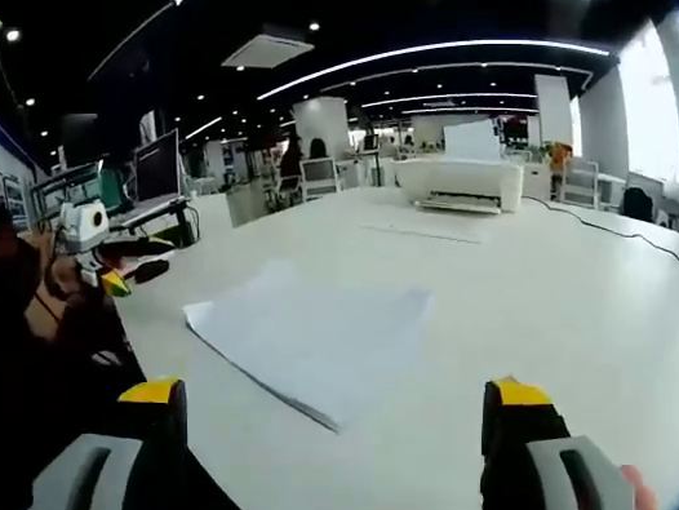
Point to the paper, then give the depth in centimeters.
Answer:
(314, 333), 31.1 centimeters

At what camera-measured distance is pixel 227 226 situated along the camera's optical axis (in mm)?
2216

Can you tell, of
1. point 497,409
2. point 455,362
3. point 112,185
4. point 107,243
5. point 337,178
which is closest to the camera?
point 497,409

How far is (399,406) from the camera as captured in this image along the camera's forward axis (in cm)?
20.0

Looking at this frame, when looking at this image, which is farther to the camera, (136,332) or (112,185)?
(112,185)

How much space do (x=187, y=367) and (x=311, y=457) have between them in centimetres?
18.7

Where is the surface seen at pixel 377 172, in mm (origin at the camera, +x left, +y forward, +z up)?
(-574, 3933, 1244)

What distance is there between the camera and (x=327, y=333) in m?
0.31

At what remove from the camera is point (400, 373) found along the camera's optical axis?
23.6cm

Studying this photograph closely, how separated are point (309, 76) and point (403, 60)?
6.110 ft

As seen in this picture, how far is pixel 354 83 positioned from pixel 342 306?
628.0cm

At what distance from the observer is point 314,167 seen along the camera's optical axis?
3256 millimetres

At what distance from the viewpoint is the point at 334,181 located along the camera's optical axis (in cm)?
336.6

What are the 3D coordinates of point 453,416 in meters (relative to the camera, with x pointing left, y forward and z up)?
(-0.094, 0.179, -0.131)

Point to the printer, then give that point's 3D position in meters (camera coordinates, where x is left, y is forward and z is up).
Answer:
[460,183], at (-0.383, 0.783, 0.227)

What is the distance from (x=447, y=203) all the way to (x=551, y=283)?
47.6cm

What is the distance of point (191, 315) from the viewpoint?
35.7 centimetres

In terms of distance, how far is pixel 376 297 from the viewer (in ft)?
1.22

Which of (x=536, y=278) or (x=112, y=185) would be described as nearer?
(x=536, y=278)
